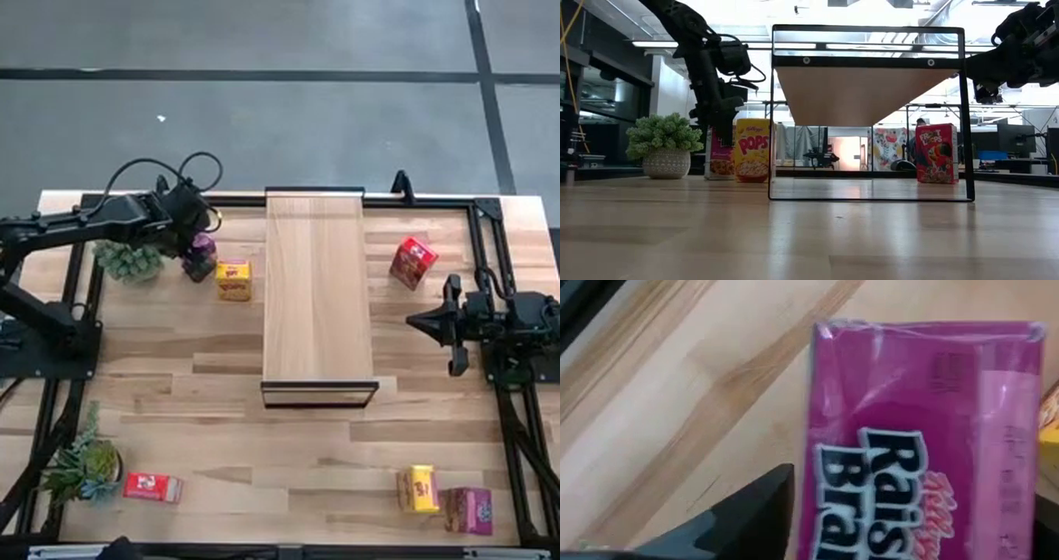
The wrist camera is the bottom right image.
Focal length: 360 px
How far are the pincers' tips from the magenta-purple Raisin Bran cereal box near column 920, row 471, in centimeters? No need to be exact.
5 centimeters
